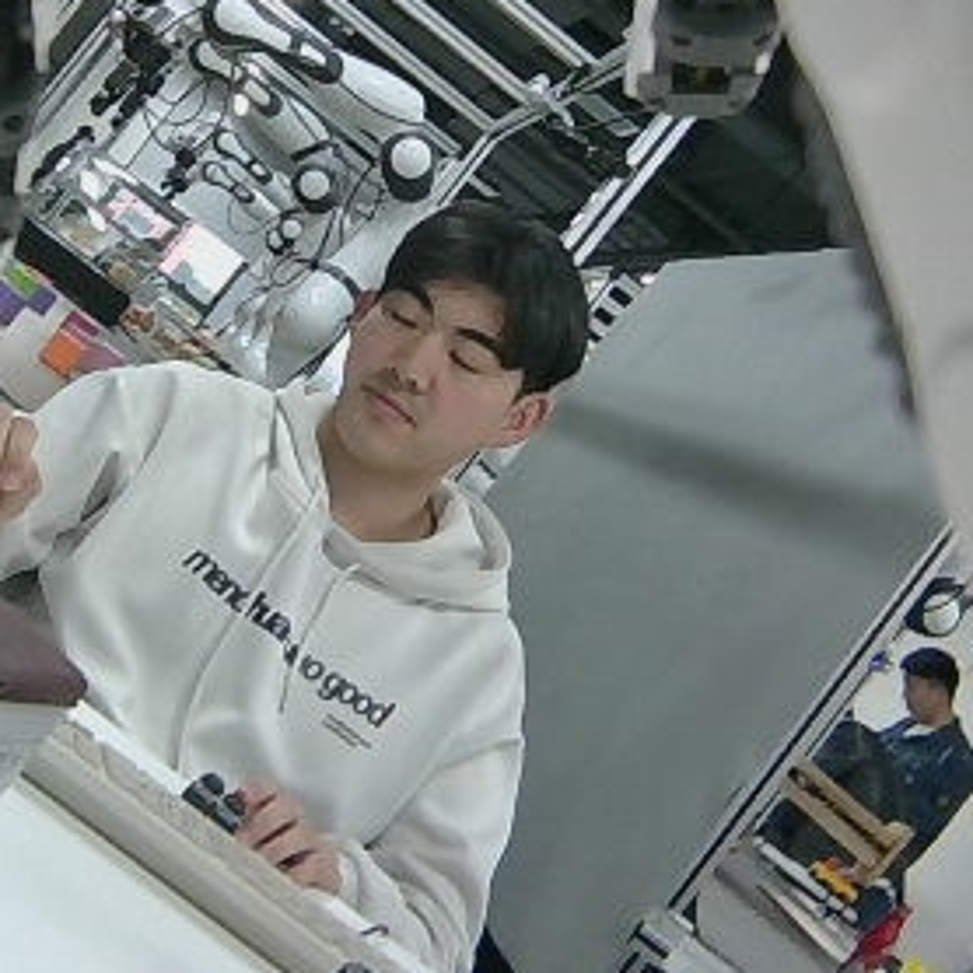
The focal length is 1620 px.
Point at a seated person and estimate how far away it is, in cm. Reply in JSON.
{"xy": [306, 603], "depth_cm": 134.2}
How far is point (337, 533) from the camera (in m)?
1.36
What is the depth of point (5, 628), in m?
0.59
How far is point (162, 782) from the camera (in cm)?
106.9
